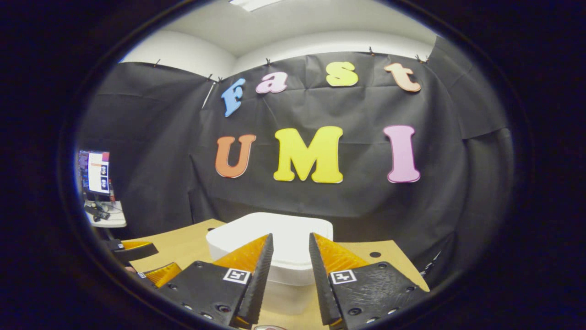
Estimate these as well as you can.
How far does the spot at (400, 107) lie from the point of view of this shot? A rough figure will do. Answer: 52cm
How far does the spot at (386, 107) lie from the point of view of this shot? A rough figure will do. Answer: 56cm
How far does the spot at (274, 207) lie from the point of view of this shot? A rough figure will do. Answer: 75cm
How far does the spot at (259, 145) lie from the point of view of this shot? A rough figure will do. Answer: 80cm
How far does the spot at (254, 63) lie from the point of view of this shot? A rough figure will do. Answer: 101cm
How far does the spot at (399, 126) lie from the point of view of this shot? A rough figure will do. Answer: 53cm
